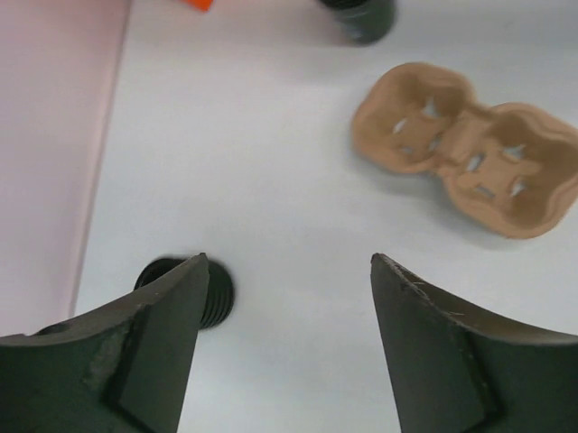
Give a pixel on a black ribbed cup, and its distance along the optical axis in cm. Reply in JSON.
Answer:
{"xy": [217, 292], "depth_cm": 41.0}

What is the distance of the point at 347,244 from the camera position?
39.8cm

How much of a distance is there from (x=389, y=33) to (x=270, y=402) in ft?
1.48

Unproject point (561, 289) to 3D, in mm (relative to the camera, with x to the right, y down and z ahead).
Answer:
(247, 64, 320)

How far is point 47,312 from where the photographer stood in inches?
21.67

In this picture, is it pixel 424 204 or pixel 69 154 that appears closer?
pixel 424 204

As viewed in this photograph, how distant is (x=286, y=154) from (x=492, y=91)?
0.23m

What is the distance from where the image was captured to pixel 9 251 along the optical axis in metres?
0.49

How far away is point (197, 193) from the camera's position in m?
0.48

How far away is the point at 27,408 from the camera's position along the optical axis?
0.176ft

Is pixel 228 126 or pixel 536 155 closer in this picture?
pixel 536 155

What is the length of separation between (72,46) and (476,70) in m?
0.55

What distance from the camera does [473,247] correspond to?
34.9 cm

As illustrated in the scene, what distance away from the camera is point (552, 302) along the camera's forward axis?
0.32m

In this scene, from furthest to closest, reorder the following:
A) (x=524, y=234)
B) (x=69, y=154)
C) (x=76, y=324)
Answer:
(x=69, y=154), (x=524, y=234), (x=76, y=324)

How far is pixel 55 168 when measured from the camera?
20.77 inches

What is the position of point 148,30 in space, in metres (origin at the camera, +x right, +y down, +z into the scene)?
(-0.222, -0.293, 0.541)

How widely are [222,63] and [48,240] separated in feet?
1.23
